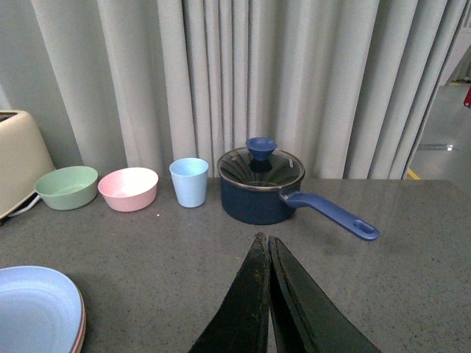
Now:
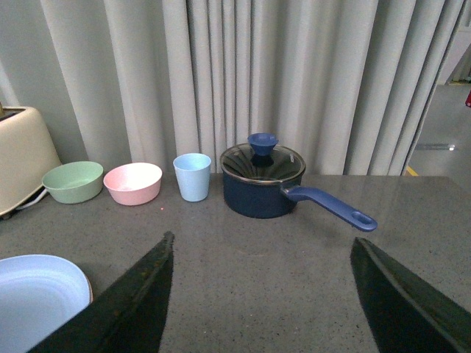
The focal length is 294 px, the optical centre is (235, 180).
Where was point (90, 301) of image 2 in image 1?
[82, 316]
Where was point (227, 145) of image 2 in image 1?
[224, 149]
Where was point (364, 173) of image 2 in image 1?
[364, 177]
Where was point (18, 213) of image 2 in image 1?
[10, 220]
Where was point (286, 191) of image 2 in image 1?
[285, 198]
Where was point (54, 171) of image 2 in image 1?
[46, 177]
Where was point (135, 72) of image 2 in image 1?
[129, 75]
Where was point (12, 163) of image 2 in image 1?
[4, 169]
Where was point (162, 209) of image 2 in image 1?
[158, 215]
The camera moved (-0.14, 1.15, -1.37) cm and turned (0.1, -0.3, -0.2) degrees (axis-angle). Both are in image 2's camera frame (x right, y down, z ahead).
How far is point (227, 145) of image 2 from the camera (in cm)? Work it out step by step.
Same point in image 1: (224, 149)
Lens distortion: small
With the camera's turn undone = (224, 149) rotated by (-0.1, 0.3, 0.2) degrees = (226, 149)
Parallax in y = 149 - 145 = 4 px, too small to triangulate
Depth by eye ≈ 68.7 cm
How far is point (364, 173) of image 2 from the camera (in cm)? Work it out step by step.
Same point in image 1: (364, 177)
Lens distortion: small
With the camera's turn undone = (364, 177) rotated by (-0.1, 0.3, 0.2) degrees = (366, 178)
Parallax in y = 178 - 173 = 5 px, too small to triangulate
Depth by eye ≈ 72.7 cm
